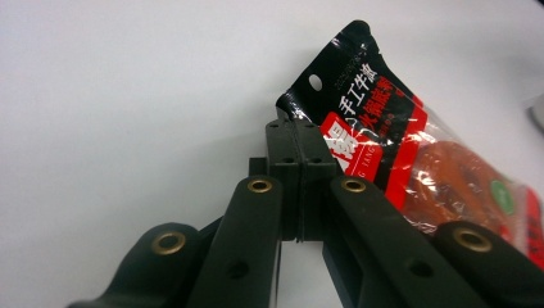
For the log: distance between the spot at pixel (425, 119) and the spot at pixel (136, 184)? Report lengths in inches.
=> About 5.7 inches apart.
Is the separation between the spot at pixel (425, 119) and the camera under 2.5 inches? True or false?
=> false
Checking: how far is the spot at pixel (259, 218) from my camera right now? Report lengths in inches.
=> Estimated at 2.5 inches.
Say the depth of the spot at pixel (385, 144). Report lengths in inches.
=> I'd estimate 5.2 inches.
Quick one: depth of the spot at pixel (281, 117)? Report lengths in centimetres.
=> About 12.5 centimetres.
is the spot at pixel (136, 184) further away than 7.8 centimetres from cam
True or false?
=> true
